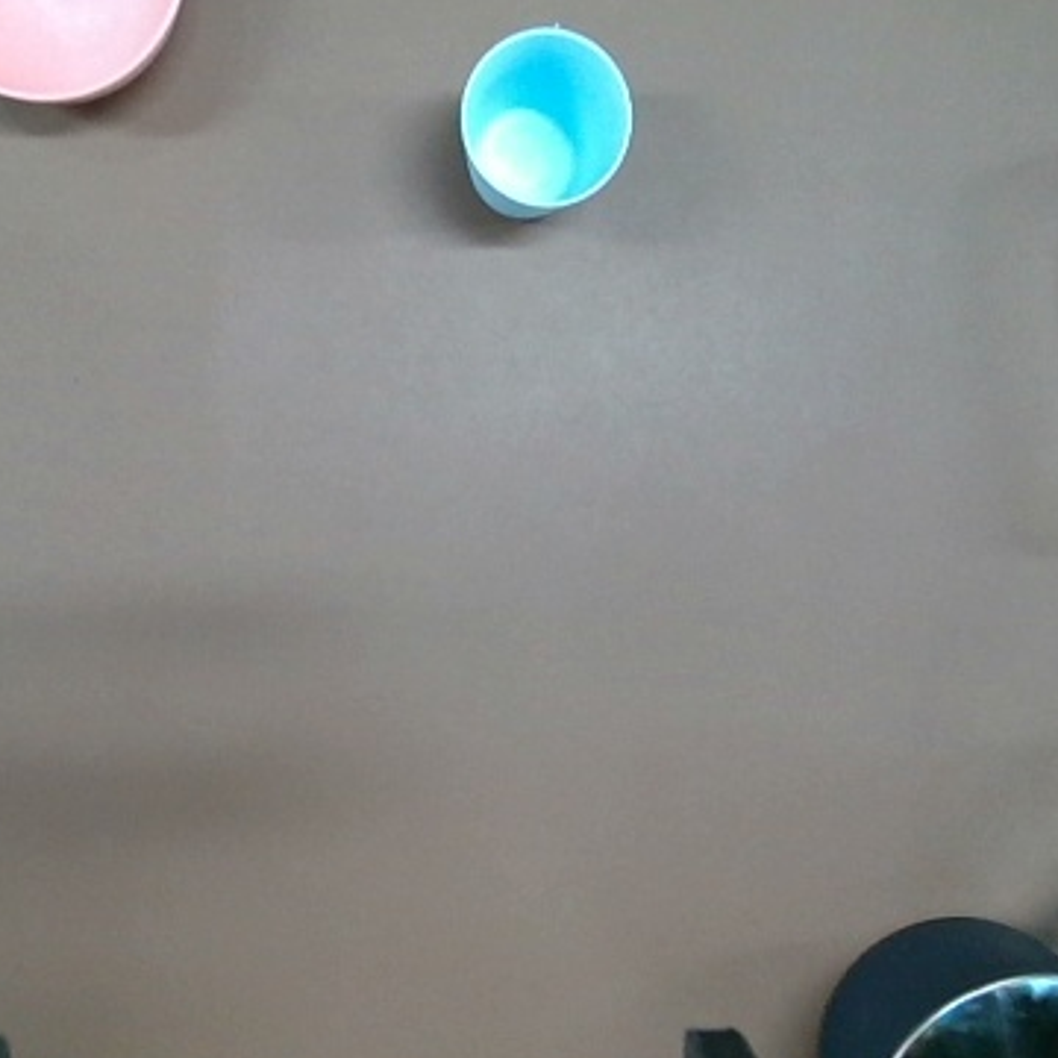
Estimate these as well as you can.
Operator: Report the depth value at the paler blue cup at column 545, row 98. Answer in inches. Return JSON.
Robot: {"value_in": 22.2}
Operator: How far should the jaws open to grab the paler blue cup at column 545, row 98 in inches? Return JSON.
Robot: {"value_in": 3.3}
